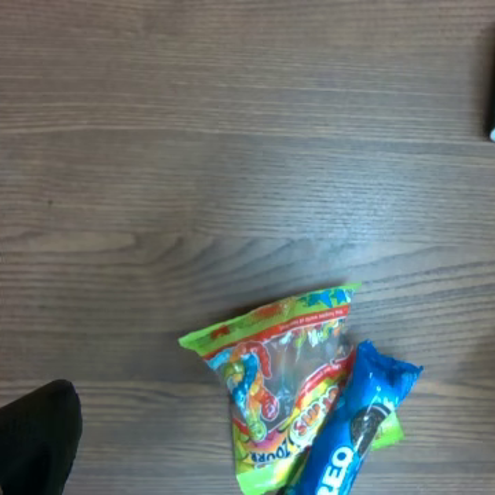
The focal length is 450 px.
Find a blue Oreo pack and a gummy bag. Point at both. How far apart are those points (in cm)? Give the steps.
Blue Oreo pack: at (384, 377), depth ≈ 34.1 cm
Gummy bag: at (277, 351), depth ≈ 32.9 cm
Offset in the image plane ≈ 8.4 cm
Depth offset = 34.1 − 32.9 = 1.2 cm
Total distance = √(offset in the image plane² + depth offset²) = √(8.4² + 1.2²) = 8.5 cm
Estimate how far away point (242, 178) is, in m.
0.39
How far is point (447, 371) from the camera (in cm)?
40.0
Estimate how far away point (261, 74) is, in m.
0.39
